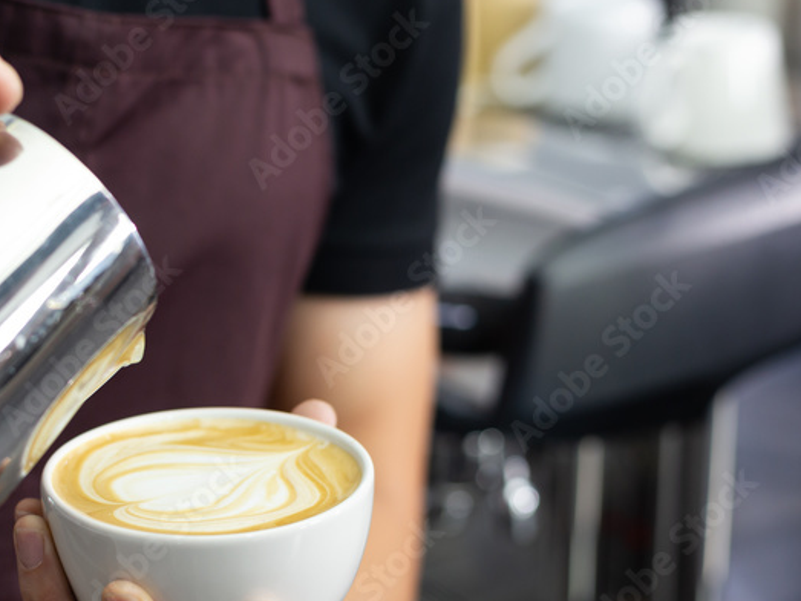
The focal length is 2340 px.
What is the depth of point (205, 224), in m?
0.82
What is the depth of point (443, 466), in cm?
120.3
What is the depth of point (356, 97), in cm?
86.9
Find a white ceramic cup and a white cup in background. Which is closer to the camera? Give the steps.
White ceramic cup: at (216, 561), depth: about 64.6 cm
White cup in background: at (581, 37), depth: about 142.9 cm
Compare the depths: 64.6 < 142.9
Closer to the camera: white ceramic cup
